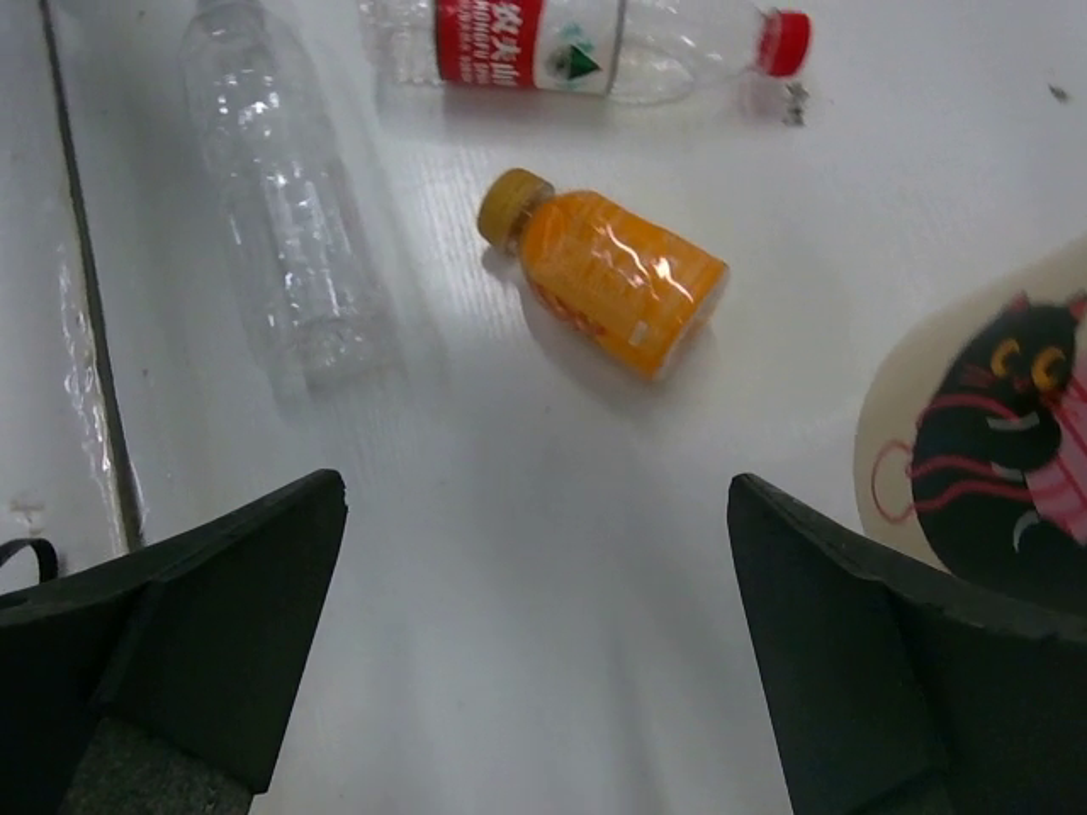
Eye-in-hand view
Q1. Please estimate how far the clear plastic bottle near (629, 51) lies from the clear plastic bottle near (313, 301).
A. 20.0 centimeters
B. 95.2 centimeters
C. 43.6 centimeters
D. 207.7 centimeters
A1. A

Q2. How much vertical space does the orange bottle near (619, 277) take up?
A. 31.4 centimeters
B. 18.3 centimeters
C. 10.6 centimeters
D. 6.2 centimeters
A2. D

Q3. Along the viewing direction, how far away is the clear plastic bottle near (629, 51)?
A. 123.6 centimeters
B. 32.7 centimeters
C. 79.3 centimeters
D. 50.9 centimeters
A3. B

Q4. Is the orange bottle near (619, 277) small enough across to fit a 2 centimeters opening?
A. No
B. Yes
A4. A

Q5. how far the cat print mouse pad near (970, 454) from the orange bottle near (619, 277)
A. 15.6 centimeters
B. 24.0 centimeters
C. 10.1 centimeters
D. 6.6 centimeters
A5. A

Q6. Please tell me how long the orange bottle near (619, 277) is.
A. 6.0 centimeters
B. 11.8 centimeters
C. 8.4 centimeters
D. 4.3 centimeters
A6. B

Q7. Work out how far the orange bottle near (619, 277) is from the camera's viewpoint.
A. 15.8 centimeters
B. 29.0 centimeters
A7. B

